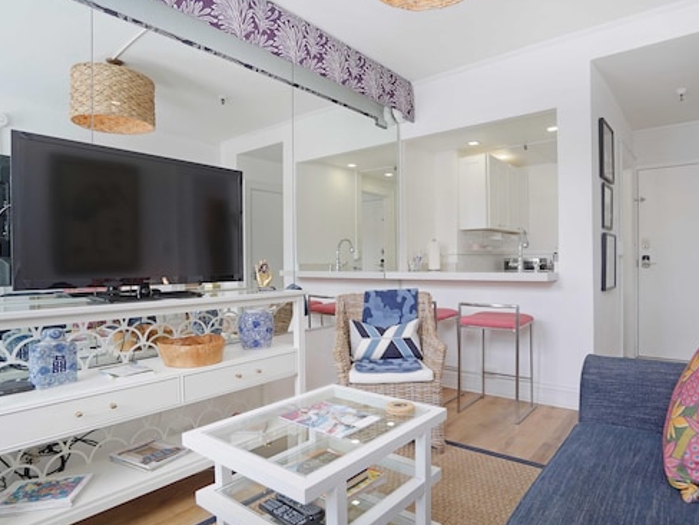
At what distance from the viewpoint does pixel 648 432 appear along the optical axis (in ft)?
5.00

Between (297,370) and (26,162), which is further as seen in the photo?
(297,370)

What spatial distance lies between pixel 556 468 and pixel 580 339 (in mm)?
2002

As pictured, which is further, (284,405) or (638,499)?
(284,405)

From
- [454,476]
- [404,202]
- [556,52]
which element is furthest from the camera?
[404,202]

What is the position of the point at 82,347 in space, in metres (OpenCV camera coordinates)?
(-1.11, 0.36, 1.98)

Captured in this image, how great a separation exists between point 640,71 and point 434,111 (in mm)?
1541

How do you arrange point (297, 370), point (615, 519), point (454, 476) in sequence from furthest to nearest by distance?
point (297, 370) → point (454, 476) → point (615, 519)

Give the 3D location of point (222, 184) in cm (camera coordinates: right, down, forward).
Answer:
(-66, -41, 243)

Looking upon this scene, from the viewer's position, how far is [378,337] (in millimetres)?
2792

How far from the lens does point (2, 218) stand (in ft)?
5.74

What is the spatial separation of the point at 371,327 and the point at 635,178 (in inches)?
144

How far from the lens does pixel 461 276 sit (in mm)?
3501

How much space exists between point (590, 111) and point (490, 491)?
2.51 metres

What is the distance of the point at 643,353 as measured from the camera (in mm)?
4614

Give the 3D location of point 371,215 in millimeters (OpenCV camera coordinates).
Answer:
(201, -400, 3909)

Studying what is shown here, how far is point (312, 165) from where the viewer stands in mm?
3311

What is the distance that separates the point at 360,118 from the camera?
3682mm

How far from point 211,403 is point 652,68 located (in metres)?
3.69

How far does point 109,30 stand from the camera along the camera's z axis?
2.11 metres

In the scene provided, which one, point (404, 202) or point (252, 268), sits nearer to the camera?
point (252, 268)

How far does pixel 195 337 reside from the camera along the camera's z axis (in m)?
2.24

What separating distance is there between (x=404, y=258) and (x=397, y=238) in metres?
0.20
